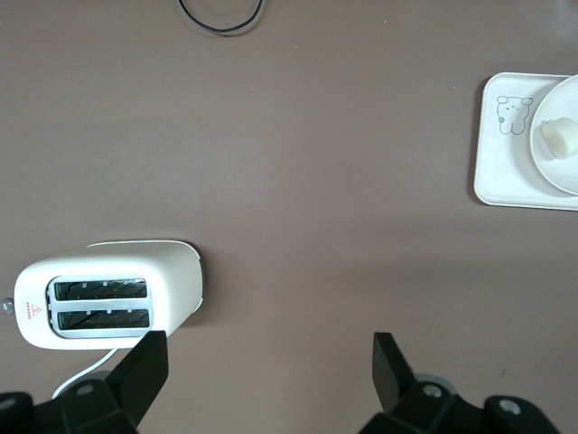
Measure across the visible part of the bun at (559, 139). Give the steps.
Real size ≈ 6.7 cm
Edge pixels: (559, 118), (559, 158)
Size in the image = 158 - 118 = 40 px
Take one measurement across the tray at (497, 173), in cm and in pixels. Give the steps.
Real size ≈ 22.2 cm
Edge pixels: (525, 206), (533, 74)
Size in the image = √((533 - 525)² + (206 - 74)²) = 132 px
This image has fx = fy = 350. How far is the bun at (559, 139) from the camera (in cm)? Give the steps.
Distance from the camera = focal length × real size / size in the image = 350 × 6.7 / 40 = 58.6 cm
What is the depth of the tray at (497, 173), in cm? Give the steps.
Distance from the camera = focal length × real size / size in the image = 350 × 22.2 / 132 = 58.9 cm
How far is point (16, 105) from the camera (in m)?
0.613
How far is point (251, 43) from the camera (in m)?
0.596
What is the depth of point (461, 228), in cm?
61.2
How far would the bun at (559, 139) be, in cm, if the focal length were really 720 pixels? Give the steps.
Distance from the camera = focal length × real size / size in the image = 720 × 6.7 / 40 = 120.6 cm
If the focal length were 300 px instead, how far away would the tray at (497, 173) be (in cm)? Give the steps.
Distance from the camera = focal length × real size / size in the image = 300 × 22.2 / 132 = 50.5 cm
